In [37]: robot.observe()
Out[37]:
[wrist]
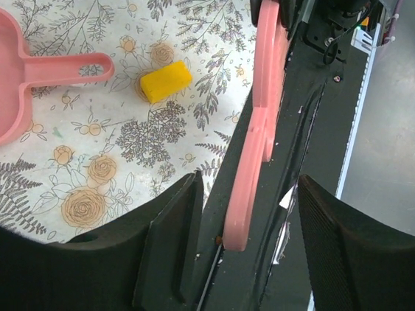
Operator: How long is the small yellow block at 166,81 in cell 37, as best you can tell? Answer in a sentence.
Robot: It comes to about 55 mm.
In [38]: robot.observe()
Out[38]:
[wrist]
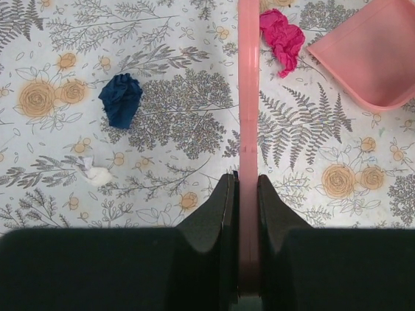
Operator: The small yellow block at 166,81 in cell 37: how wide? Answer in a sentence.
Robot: My estimate is 30 mm.
